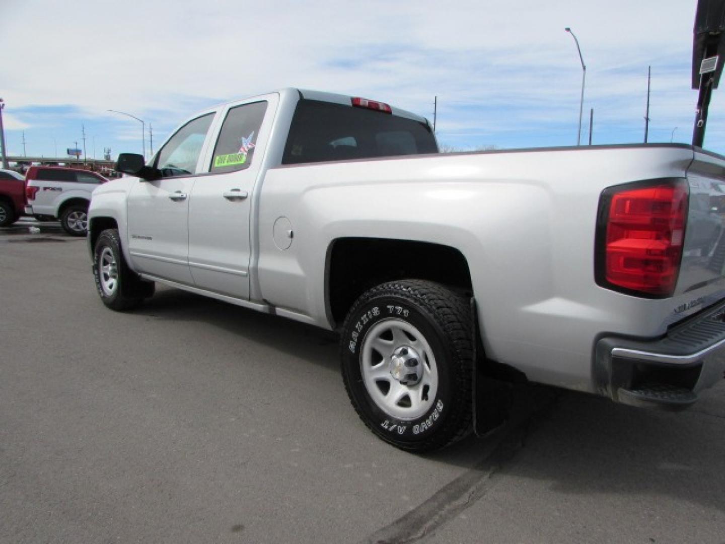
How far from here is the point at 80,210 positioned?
15281mm

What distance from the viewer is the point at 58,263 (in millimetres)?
9461

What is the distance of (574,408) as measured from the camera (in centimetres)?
345

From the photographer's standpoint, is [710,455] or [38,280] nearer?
[710,455]

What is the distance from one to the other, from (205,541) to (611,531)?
165 centimetres

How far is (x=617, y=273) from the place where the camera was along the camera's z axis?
2.09m

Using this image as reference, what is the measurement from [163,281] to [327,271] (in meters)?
2.42

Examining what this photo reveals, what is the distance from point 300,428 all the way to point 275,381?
79 cm

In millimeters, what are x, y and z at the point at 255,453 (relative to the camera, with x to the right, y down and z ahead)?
(-562, 947, 2844)

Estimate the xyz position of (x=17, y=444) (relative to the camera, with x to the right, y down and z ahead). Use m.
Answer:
(-1.83, 0.91, 2.88)

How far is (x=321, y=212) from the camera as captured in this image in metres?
3.14

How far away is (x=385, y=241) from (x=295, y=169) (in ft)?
2.68

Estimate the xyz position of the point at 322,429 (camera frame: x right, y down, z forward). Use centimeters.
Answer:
(-23, 91, 312)

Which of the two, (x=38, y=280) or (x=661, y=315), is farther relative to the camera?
(x=38, y=280)

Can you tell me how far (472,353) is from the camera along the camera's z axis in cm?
253

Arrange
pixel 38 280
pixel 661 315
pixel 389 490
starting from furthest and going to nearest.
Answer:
pixel 38 280
pixel 389 490
pixel 661 315

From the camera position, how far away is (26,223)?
19094 millimetres

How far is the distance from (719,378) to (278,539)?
79.5 inches

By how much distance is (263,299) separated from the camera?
12.4 ft

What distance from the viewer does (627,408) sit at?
3.47m

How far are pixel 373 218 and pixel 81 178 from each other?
15232 mm

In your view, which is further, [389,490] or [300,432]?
[300,432]

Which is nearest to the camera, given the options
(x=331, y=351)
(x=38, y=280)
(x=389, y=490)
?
(x=389, y=490)
